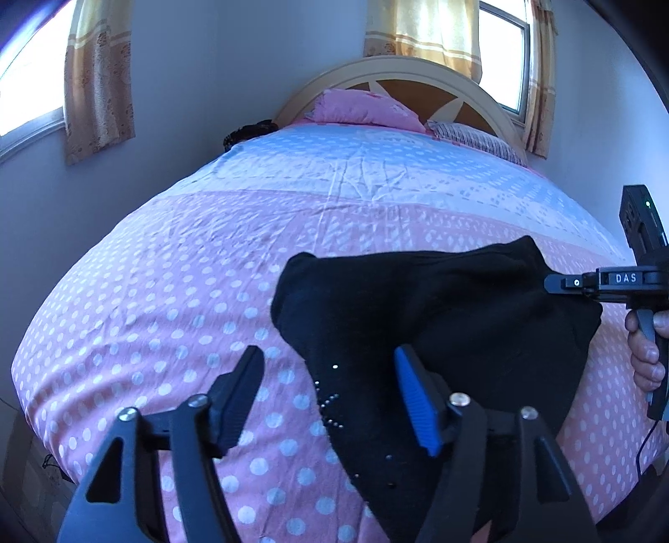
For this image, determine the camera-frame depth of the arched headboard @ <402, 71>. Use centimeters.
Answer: 117.3 cm
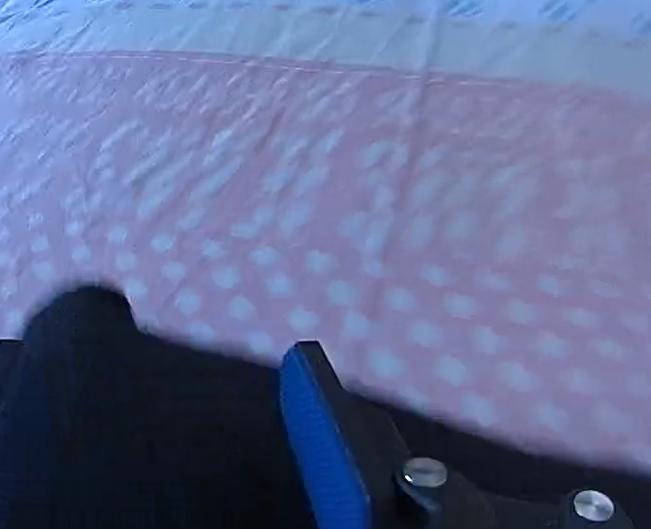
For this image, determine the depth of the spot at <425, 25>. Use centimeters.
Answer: 37.1 cm
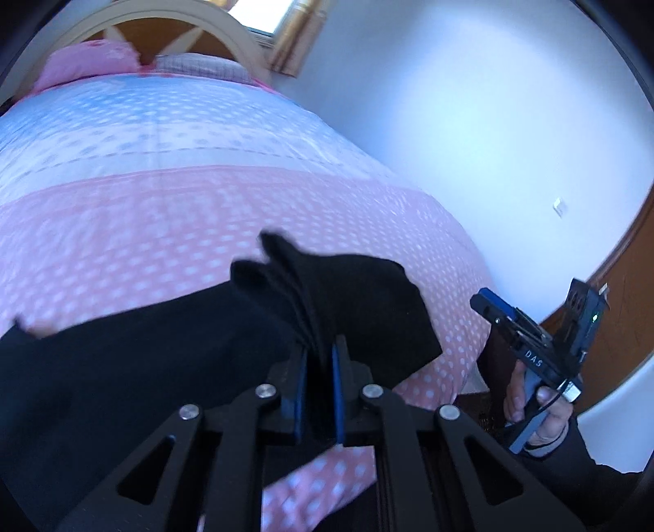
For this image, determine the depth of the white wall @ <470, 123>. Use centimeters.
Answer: 106.3 cm
